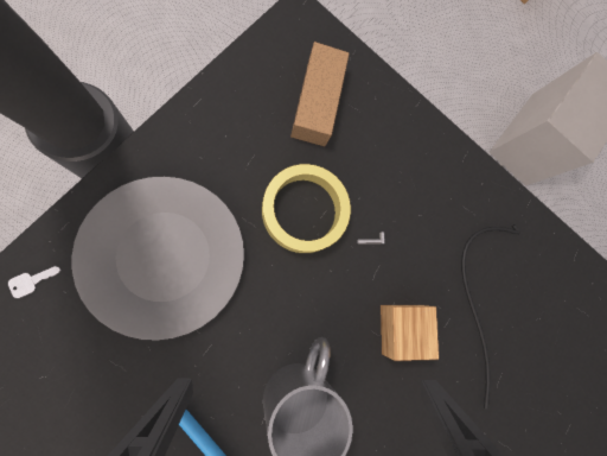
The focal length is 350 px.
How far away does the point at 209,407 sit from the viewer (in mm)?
363

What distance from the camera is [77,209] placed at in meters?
0.37

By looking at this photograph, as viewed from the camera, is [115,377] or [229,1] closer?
[115,377]

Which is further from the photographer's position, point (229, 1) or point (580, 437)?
point (229, 1)

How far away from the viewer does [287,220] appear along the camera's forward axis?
0.41 metres

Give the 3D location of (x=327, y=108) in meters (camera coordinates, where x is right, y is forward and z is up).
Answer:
(0.028, 0.399, 0.136)

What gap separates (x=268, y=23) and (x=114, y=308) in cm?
38.0

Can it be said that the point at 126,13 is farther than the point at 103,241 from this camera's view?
Yes

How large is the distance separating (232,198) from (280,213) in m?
0.06

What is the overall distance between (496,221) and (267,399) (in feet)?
1.16

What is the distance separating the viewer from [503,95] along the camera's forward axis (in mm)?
1603

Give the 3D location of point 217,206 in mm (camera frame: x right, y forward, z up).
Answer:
(-94, 381, 24)

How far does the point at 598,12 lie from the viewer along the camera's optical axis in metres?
1.78

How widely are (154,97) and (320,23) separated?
1.08 metres

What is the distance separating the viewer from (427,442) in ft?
1.29

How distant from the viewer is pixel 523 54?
1.66 metres

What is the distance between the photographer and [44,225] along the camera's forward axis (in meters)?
0.36
